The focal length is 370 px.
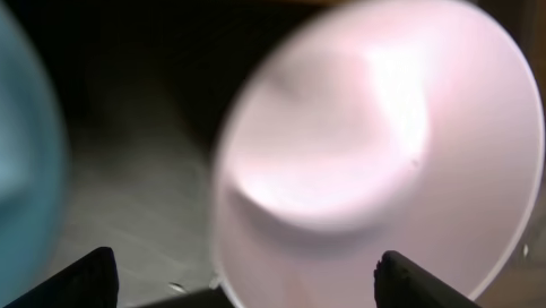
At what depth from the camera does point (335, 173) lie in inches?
6.43

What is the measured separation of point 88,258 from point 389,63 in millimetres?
131

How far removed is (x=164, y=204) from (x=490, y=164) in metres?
0.129

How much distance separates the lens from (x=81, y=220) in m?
0.134

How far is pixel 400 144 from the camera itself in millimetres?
170

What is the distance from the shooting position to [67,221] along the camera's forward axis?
0.436 feet

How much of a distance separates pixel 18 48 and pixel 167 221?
0.081 meters

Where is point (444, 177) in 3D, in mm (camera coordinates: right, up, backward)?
(74, -10, -164)

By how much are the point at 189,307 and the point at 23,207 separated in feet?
0.256

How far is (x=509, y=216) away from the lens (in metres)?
0.149

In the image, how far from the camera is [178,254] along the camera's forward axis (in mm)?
151

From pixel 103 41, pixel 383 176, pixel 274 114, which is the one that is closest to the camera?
pixel 103 41

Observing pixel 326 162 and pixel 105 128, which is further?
pixel 326 162

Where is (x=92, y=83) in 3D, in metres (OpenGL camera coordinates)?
(-0.063, 0.025, -0.123)

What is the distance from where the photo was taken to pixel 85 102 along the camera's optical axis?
0.408ft

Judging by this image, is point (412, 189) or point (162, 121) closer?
point (162, 121)

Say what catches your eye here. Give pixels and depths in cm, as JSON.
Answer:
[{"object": "white bowl", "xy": [381, 150], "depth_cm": 16.7}]

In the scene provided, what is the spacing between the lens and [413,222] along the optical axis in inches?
6.67
